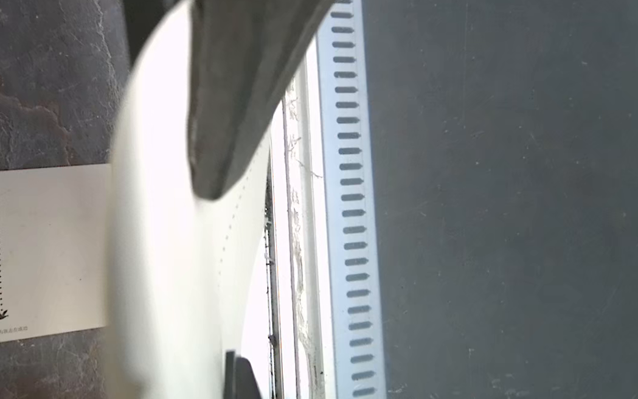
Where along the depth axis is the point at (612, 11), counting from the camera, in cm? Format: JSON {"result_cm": 42.6}
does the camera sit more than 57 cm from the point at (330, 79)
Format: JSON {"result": false}
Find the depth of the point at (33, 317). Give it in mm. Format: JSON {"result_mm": 231}
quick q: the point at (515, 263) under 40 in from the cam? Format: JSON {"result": true}
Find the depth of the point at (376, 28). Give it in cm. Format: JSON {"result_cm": 33.0}
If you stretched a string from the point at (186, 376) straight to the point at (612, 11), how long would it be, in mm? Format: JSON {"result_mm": 492}
